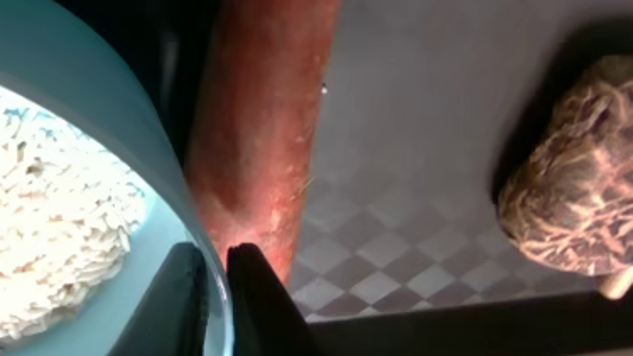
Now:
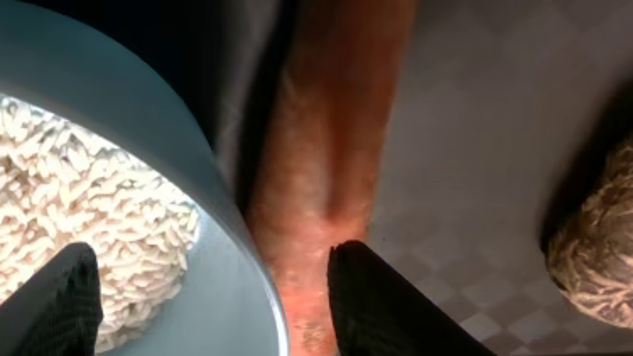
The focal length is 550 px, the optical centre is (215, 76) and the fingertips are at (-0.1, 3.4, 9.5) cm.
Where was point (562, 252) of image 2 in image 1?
[512, 202]
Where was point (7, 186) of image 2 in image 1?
out of view
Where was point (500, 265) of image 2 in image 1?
[453, 218]
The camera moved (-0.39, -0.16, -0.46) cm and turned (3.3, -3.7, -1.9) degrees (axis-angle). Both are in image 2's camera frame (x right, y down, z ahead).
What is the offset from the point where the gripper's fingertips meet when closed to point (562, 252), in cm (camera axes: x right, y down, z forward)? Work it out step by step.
Same point in image 1: (512, 202)
Lens distortion: small
Without the rotation = (512, 202) rotated by (-3.3, 3.7, 1.9) degrees = (560, 252)
Disparity in x = 560 - 562 = -2 px, too small to triangulate
Depth by eye ~ 12.9 cm
Right of the camera ~ 8.3 cm
Down from the camera ~ 4.2 cm
From the fingertips = (right, down, depth) - fingertips = (8.3, 4.2, 12.9) - (-0.1, 3.4, 9.5) = (8.4, 0.8, 3.4) cm
Between the fingers? no
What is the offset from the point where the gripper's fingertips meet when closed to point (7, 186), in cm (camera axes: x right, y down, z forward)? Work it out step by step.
Same point in image 1: out of view, so can't triangulate
Depth by eye ~ 11.4 cm
Right of the camera = (x - centre x) * depth / focal length = (7 - 215) * 11.4 / 550 = -4.3 cm
Down from the camera = (y - centre y) * depth / focal length = (186 - 76) * 11.4 / 550 = 2.3 cm
From the fingertips = (right, down, depth) - fingertips = (-4.3, 2.3, 11.4) - (-0.1, 3.4, 9.5) = (-4.2, -1.1, 1.9) cm
Between the fingers? no
